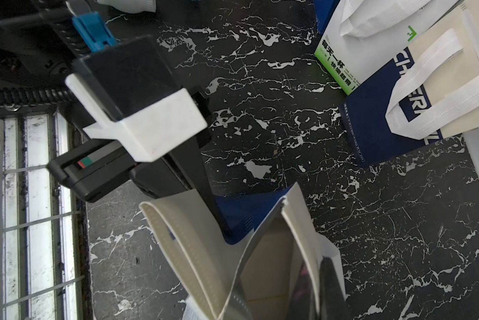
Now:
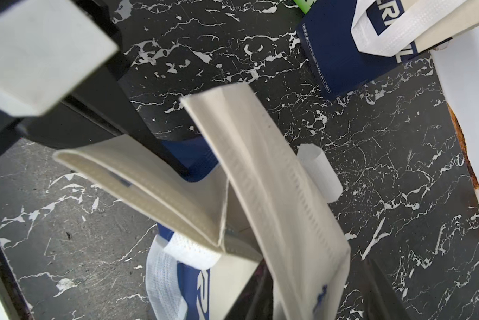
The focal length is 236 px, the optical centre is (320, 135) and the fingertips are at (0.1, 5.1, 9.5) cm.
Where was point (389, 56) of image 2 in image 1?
[418, 139]
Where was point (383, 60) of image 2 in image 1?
[413, 142]
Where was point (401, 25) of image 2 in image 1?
[428, 116]
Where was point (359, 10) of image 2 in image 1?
[393, 101]
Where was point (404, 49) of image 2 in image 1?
[432, 135]
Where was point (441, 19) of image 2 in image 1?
[461, 116]
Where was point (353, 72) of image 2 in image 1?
[386, 149]
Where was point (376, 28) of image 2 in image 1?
[407, 116]
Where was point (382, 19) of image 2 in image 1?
[412, 108]
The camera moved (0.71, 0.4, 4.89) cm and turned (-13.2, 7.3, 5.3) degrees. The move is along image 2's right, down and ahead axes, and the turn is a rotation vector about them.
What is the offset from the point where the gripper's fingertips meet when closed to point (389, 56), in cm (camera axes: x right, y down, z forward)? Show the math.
Match in image 1: (418, 139)
Lens distortion: small, but non-square pixels can throw off triangulation
Estimated depth ~ 26.2 cm
Right of the camera ~ 7.7 cm
Down from the camera ~ -8.1 cm
From the fingertips = (right, down, depth) - fingertips = (7.7, -8.1, 26.2) - (0.1, 5.1, 9.5) = (7.6, -13.2, 16.7) cm
Between the fingers? no
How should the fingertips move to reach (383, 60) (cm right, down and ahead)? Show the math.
Match in image 1: (413, 142)
Lens distortion: small, but non-square pixels can throw off triangulation
Estimated depth ~ 26.8 cm
Right of the camera ~ 7.2 cm
Down from the camera ~ -7.9 cm
From the fingertips = (right, down, depth) - fingertips = (7.2, -7.9, 26.8) - (0.1, 5.1, 9.5) = (7.1, -13.0, 17.3) cm
Between the fingers? no
